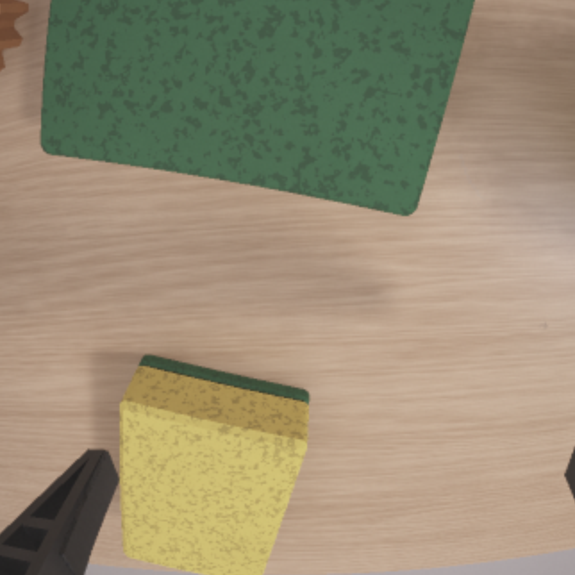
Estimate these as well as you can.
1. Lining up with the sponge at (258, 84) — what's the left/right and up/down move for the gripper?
1.9 centimeters left, 7.5 centimeters up
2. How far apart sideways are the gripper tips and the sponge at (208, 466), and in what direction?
4.3 centimeters left
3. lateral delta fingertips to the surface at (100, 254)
7.7 centimeters left
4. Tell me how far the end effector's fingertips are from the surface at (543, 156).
10.6 centimeters
